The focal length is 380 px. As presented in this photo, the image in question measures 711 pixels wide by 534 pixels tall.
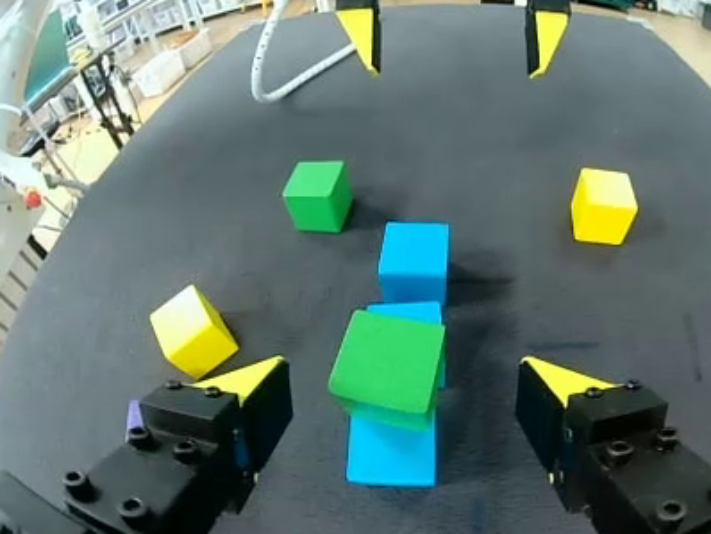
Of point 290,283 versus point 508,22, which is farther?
point 508,22

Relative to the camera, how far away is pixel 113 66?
1.178 meters

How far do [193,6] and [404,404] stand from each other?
488.2 cm

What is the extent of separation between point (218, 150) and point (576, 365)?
30.8cm

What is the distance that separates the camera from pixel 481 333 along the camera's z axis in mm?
169

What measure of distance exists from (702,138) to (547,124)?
0.157 m

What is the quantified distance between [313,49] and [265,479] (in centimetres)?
44.6

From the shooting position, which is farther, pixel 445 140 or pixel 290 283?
pixel 445 140

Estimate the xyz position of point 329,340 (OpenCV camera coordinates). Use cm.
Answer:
(-1.3, 3.6, 18.2)

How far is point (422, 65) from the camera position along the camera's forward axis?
13.26 inches

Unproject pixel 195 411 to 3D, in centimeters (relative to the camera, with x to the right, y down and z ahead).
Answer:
(-3.4, 3.1, 7.0)

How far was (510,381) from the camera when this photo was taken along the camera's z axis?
0.152 metres

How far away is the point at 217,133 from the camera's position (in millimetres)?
326

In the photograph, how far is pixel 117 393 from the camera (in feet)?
0.604

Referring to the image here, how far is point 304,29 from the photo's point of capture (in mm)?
470

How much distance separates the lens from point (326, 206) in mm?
208

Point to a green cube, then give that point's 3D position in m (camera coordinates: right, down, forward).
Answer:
(392,363), at (0.010, 0.028, 0.108)

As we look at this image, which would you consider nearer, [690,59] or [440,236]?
[440,236]
